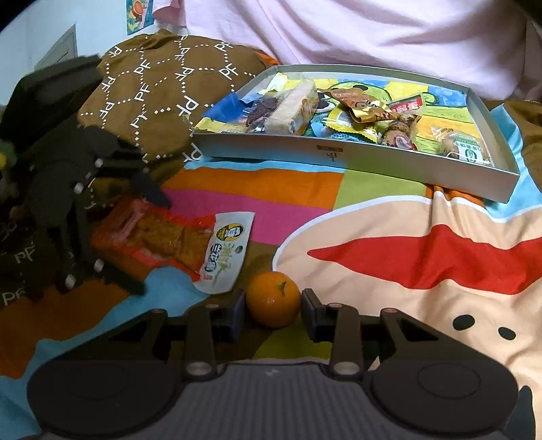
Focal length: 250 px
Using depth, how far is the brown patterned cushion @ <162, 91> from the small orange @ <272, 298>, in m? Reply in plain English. The distance separating the brown patterned cushion @ <162, 91> and the small orange @ <272, 298> is roughly 0.334m.
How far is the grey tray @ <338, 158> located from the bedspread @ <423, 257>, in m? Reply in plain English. The bedspread @ <423, 257> lies at a distance from the grey tray @ <338, 158> of about 0.111m.
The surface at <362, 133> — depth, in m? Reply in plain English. In camera coordinates, the surface at <362, 133> has a depth of 0.210m.
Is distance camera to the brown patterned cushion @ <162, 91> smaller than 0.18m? Nope
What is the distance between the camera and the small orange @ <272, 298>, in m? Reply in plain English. In this image, the depth of the small orange @ <272, 298> is roughly 0.131m.
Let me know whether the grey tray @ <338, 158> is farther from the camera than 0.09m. Yep
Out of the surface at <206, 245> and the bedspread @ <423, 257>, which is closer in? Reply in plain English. Between the surface at <206, 245> and the bedspread @ <423, 257>, the one closer to the camera is the bedspread @ <423, 257>.
